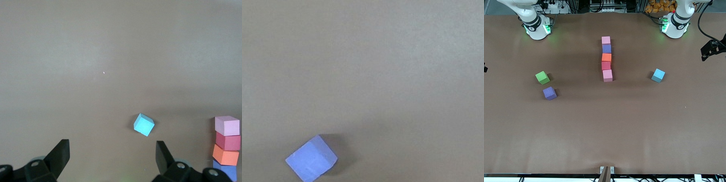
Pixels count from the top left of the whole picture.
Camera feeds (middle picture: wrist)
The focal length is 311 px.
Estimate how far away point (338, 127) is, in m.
0.586
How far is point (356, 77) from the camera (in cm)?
56.9
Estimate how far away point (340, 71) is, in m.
0.568
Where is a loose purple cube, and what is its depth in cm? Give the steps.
Position in the image: (311, 159)
Opposite edges: (295, 173), (329, 146)
Size in pixels = sqrt((329 - 295)**2 + (173 - 146)**2) = 43 px
Actual size ~ 7.4 cm
Depth = focal length * actual size / size in pixels = 311 * 7.4 / 43 = 53.5 cm
